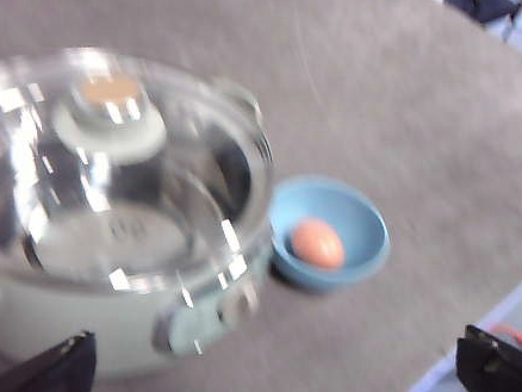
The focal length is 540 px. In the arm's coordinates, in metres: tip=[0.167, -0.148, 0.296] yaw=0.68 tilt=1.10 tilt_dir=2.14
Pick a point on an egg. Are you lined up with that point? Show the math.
Egg: at (316, 244)
Spot straight below the gripper: below the image
Gap right in the image: about 0.087 m
Gap up in the image: about 0.262 m
Image right, in the arm's axes = (cos(yaw), sin(yaw)) = (cos(0.68), sin(0.68)) = (0.778, 0.629)
Image up, in the arm's axes = (-sin(yaw), cos(yaw)) = (-0.629, 0.778)
Move = gap right * image right + gap up * image up = 0.087 * (0.778, 0.629) + 0.262 * (-0.629, 0.778) = (-0.097, 0.259) m
New position = tip + move = (0.167, -0.148) + (-0.097, 0.259) = (0.070, 0.111) m
Distance to move = sqrt((-0.097)^2 + 0.259^2) = 0.277 m
Lined up (within 0.02 m)? 0.277 >= 0.02, so no
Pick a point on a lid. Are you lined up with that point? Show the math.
Lid: at (84, 197)
Spot straight below the gripper: below the image
Gap right in the image: about -0.118 m
Gap up in the image: about 0.252 m
Image right, in the arm's axes = (cos(yaw), sin(yaw)) = (cos(0.68), sin(0.68)) = (0.778, 0.629)
Image up, in the arm's axes = (-sin(yaw), cos(yaw)) = (-0.629, 0.778)
Move = gap right * image right + gap up * image up = -0.118 * (0.778, 0.629) + 0.252 * (-0.629, 0.778) = (-0.250, 0.122) m
New position = tip + move = (0.167, -0.148) + (-0.250, 0.122) = (-0.083, -0.026) m
Distance to move = sqrt((-0.250)^2 + 0.122^2) = 0.278 m
Lined up (within 0.02 m)? 0.278 >= 0.02, so no
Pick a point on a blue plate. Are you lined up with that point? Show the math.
Blue plate: at (303, 197)
Spot straight below the gripper: below the image
Gap right in the image: about 0.077 m
Gap up in the image: about 0.324 m
Image right, in the arm's axes = (cos(yaw), sin(yaw)) = (cos(0.68), sin(0.68)) = (0.778, 0.629)
Image up, in the arm's axes = (-sin(yaw), cos(yaw)) = (-0.629, 0.778)
Move = gap right * image right + gap up * image up = 0.077 * (0.778, 0.629) + 0.324 * (-0.629, 0.778) = (-0.144, 0.301) m
New position = tip + move = (0.167, -0.148) + (-0.144, 0.301) = (0.023, 0.153) m
Distance to move = sqrt((-0.144)^2 + 0.301^2) = 0.334 m
Lined up (within 0.02 m)? 0.334 >= 0.02, so no
